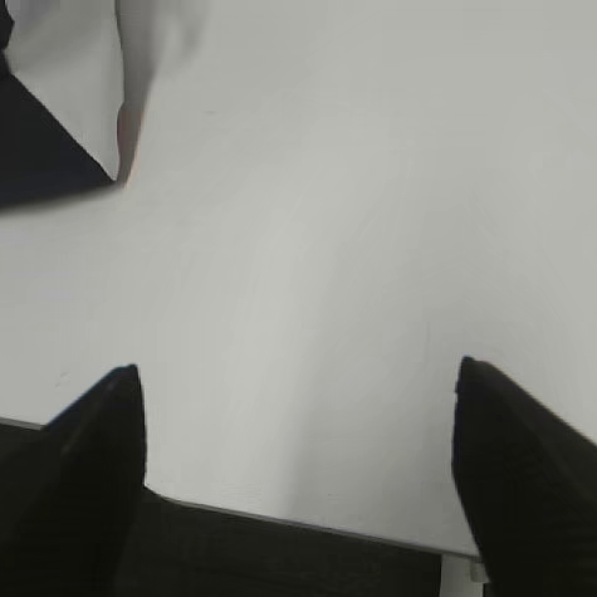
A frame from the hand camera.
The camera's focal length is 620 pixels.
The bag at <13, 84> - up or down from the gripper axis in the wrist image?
Up.
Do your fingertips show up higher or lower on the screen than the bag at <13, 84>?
Lower.
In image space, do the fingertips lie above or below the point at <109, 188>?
Below.
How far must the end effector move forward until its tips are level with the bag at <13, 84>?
25.9 cm.
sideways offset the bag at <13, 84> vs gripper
Left 15.1 cm.
